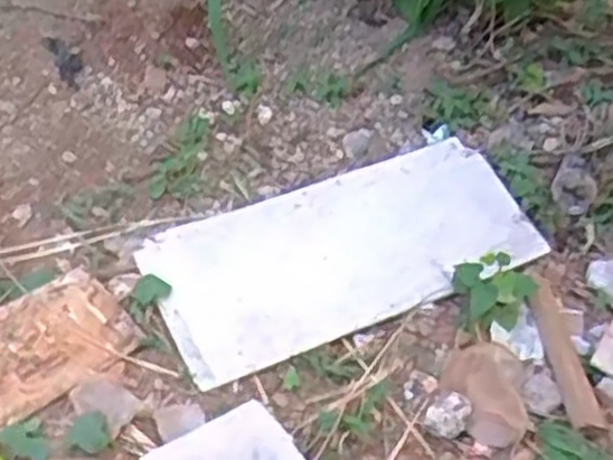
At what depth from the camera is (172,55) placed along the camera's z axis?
1382 millimetres

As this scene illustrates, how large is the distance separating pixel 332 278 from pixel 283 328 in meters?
0.102

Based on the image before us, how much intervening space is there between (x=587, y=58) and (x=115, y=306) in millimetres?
915

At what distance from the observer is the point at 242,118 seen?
1328mm

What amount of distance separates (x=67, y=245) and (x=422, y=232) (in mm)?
472

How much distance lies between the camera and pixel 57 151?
1251 millimetres

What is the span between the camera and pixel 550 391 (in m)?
1.110

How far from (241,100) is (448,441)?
59.7 cm

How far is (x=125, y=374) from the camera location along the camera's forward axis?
106.0 cm

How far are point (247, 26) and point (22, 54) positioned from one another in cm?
34.3

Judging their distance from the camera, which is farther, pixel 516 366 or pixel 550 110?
pixel 550 110

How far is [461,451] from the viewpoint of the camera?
3.450 feet

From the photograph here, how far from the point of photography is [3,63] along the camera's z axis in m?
1.335

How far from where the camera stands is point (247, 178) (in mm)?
1282

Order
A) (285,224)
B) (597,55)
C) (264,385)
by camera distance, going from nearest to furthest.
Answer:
(264,385) → (285,224) → (597,55)

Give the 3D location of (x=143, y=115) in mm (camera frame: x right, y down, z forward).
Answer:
(-237, -167, 1314)

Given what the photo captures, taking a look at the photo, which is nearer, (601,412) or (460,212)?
(601,412)

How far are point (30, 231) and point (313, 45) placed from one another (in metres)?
0.544

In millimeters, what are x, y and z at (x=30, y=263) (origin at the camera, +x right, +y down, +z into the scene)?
(-344, 42, 1142)

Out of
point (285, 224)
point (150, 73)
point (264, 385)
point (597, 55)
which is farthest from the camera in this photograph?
point (597, 55)

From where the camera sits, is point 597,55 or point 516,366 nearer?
point 516,366

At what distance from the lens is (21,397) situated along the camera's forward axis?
3.313 ft

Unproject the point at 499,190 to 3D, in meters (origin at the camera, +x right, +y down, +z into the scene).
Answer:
(0.289, -0.059, 1.302)
